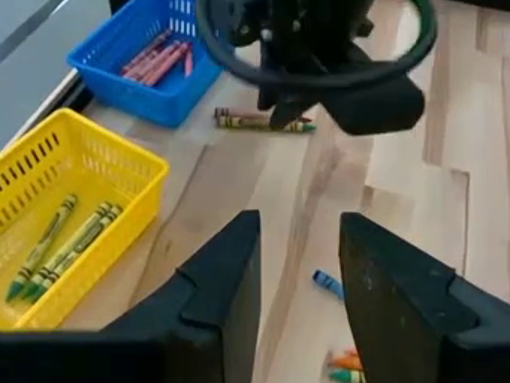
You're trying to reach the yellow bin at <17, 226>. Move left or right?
Left.
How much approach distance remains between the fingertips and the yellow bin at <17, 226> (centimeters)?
23.1cm.
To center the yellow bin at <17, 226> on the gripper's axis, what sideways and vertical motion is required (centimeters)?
Left: 19.7cm; down: 12.8cm.
